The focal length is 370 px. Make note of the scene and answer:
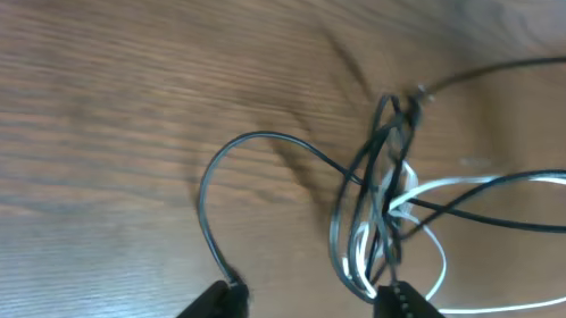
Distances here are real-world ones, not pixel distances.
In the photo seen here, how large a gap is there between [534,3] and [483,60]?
0.190 m

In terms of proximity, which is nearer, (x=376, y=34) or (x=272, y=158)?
(x=272, y=158)

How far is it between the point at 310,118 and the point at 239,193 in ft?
0.348

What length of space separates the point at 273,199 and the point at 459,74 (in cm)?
33.0

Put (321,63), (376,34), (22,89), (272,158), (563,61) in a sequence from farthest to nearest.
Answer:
(563,61), (376,34), (321,63), (272,158), (22,89)

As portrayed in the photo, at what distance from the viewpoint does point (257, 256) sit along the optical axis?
34.9cm

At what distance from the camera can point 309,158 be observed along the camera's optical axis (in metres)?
0.377

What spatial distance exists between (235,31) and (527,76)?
51.6 cm

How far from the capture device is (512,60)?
563 millimetres

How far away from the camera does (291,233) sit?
367 mm

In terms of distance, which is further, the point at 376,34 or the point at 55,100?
the point at 376,34

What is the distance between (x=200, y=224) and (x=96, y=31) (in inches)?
6.63

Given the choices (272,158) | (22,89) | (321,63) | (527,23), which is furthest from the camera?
(527,23)

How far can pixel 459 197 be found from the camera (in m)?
0.493

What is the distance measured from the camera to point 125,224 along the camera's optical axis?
29.4cm

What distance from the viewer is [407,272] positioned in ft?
1.478

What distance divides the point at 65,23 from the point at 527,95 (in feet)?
2.116

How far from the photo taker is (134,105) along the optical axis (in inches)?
11.69

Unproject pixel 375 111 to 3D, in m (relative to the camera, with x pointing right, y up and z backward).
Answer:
(0.107, 0.054, -0.421)

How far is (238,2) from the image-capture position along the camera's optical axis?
0.338m

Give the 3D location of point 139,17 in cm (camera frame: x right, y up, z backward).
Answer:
(-11.1, 10.9, -29.8)

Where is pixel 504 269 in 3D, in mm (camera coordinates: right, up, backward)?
(357, -179, -561)

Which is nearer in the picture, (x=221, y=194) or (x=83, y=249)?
(x=83, y=249)
